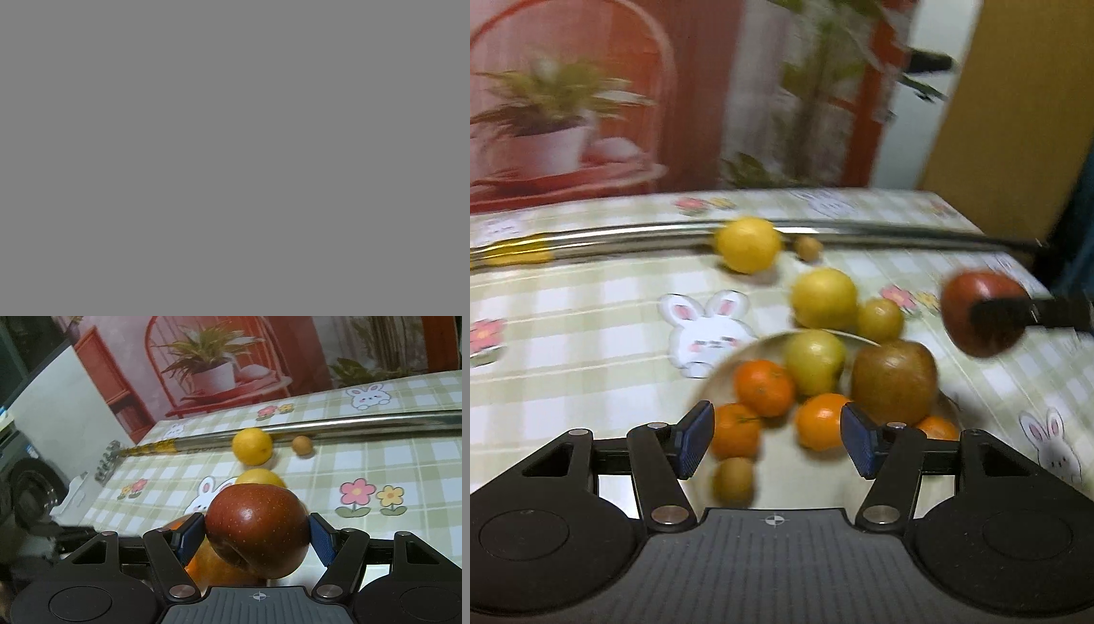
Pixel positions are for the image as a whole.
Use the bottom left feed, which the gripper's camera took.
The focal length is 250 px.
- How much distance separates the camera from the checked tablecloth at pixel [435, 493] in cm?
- Somewhere near 21.2 cm.
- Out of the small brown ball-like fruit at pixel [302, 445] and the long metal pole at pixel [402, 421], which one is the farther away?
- Looks like the small brown ball-like fruit.
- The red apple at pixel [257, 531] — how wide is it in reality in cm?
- Close to 5.5 cm.
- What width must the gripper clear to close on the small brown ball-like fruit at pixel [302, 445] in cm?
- Something like 3.0 cm.
